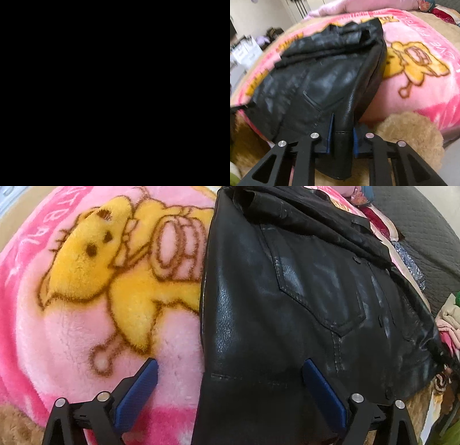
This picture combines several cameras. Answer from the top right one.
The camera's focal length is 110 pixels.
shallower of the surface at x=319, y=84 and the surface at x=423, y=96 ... The surface at x=423, y=96.
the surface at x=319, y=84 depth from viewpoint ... 8.9 inches.
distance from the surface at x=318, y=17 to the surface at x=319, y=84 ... 60.2 inches.
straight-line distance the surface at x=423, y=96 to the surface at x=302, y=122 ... 8.9 inches.
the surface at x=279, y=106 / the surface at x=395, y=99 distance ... 10.2 inches.
